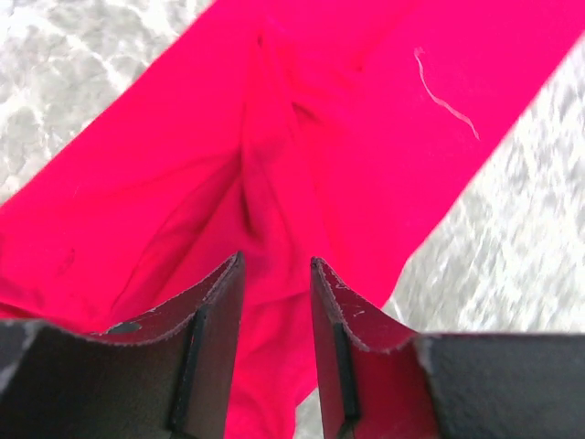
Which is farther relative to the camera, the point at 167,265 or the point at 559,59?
the point at 559,59

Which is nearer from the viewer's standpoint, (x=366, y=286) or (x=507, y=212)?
(x=366, y=286)

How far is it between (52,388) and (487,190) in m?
0.298

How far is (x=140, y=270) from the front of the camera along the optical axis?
8.17 inches

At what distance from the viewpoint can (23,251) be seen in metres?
0.187

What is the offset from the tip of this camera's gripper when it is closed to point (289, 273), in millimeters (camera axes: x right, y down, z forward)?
(5, 14, 71)

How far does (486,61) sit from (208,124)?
208mm

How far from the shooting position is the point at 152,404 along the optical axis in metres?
0.060

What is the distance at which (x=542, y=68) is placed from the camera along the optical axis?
0.903 ft

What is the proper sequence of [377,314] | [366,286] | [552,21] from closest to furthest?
[377,314] < [366,286] < [552,21]

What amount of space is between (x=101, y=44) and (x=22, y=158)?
0.250 feet

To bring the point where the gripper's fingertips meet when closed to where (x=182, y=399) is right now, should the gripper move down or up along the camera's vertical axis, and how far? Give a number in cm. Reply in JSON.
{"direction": "down", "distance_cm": 1.7}

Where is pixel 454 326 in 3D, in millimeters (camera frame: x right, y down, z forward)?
(127, 81, 275)

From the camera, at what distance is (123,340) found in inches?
2.46

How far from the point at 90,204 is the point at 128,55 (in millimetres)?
87

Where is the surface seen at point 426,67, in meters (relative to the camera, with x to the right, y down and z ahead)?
(0.094, -0.108, 0.248)

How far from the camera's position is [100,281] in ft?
0.655

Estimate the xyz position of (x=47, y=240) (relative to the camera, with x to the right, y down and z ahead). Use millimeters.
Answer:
(-130, 10, 190)

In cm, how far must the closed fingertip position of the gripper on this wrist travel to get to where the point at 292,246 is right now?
7.1

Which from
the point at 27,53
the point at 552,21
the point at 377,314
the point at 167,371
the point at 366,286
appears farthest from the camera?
the point at 552,21

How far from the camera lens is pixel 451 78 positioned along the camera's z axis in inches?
10.00

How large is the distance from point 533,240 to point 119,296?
0.311 m

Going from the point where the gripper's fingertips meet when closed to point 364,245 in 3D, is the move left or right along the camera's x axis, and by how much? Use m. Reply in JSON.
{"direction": "right", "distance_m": 0.055}

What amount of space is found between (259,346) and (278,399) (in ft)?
0.117

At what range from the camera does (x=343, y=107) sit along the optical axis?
23.5 cm

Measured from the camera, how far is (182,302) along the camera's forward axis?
0.307 ft

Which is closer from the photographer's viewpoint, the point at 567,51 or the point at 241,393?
the point at 241,393
